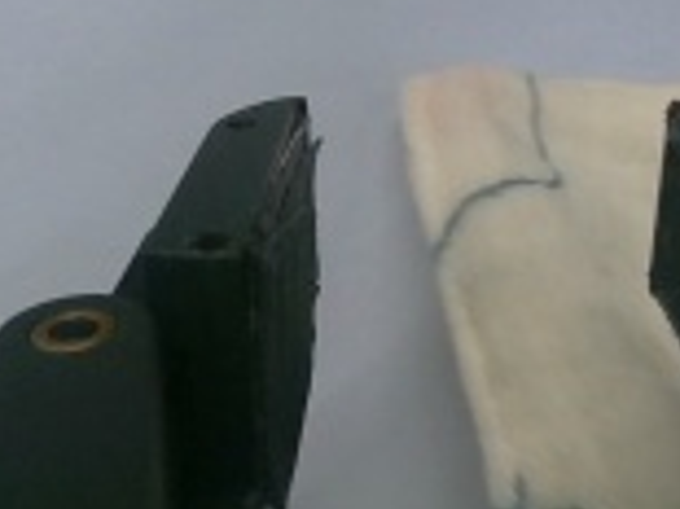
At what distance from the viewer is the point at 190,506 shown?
86 millimetres

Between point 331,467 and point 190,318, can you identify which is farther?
point 331,467

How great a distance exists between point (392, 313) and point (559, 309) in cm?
3.0

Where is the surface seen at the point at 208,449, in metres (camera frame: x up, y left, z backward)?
(-0.017, 0.011, -0.084)

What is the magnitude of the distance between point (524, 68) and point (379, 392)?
64mm

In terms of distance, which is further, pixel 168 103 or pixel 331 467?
pixel 168 103

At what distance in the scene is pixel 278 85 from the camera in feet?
0.565

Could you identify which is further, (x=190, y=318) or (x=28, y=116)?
(x=28, y=116)

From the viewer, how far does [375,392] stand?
0.148 metres

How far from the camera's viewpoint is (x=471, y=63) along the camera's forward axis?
0.169 metres

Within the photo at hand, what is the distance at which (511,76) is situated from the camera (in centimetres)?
16.6

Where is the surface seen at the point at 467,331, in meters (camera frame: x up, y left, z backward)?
(-0.011, -0.019, -0.137)

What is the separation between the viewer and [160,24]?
181 mm

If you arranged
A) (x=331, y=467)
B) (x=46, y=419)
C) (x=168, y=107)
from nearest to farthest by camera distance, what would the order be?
(x=46, y=419), (x=331, y=467), (x=168, y=107)

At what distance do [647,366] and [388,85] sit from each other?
0.233ft

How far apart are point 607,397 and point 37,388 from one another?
78mm

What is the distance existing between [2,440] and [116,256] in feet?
0.320

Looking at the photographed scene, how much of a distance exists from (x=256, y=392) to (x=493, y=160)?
0.273 feet

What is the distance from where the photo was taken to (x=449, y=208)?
15.1 cm

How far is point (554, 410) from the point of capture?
12.3 cm

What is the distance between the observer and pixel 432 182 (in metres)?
0.156

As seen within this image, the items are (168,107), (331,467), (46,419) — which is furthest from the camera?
(168,107)

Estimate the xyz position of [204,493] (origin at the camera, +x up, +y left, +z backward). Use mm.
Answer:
(-21, 11, -85)
